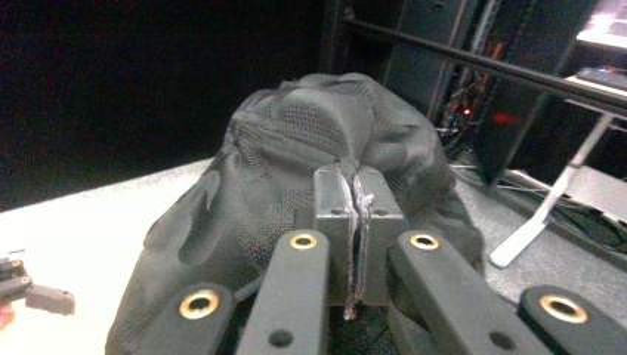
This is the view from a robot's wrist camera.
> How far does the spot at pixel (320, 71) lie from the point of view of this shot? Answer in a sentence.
The estimated depth of the spot at pixel (320, 71) from the camera is 1.481 metres.
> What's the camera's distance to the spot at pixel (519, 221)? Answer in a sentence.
The distance between the camera and the spot at pixel (519, 221) comes out to 1.603 metres.
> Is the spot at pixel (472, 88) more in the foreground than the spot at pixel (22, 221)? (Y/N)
N
